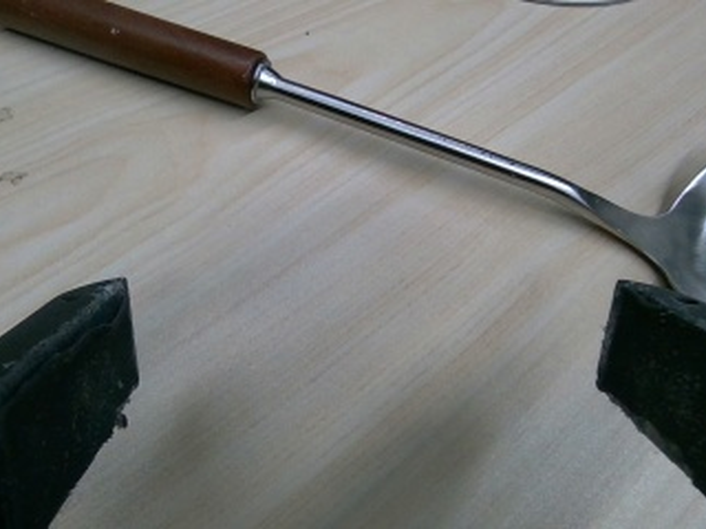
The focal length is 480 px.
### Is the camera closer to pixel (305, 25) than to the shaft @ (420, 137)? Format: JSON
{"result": false}

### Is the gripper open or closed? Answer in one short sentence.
The gripper is open.

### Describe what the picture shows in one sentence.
A metal utensil with a brown handle lies on a pale wood-grain surface, with two dark gripper fingers at the lower left and right.

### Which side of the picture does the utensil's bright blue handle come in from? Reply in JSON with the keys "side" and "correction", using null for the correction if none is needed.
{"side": "left", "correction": "The handle is brown, not bright blue."}

